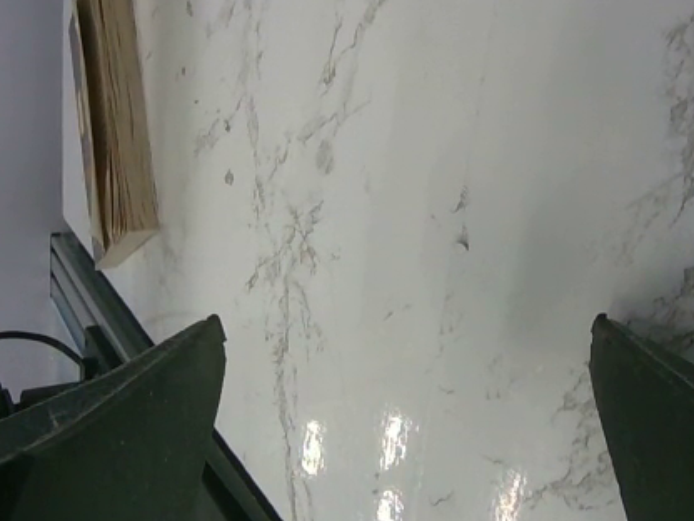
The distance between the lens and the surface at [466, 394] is 0.191 m.
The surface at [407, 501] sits 0.221 m from the camera.
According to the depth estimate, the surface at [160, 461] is 0.116 m from the camera.
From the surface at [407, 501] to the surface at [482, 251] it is 0.095 m.
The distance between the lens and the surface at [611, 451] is 0.131 m.
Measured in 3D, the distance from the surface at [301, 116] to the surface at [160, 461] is 0.175 m.
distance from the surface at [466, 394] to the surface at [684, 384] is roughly 0.098 m
